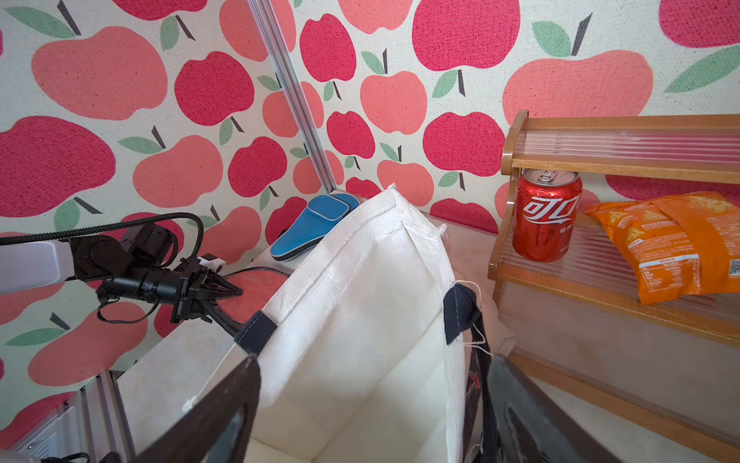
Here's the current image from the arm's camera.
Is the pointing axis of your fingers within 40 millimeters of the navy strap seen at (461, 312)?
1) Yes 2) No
2
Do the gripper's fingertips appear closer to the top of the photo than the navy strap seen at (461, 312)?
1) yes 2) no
2
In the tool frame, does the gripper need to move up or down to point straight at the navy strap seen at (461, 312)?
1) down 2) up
1
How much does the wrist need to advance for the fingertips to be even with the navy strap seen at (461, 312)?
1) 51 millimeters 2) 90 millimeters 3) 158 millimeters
2
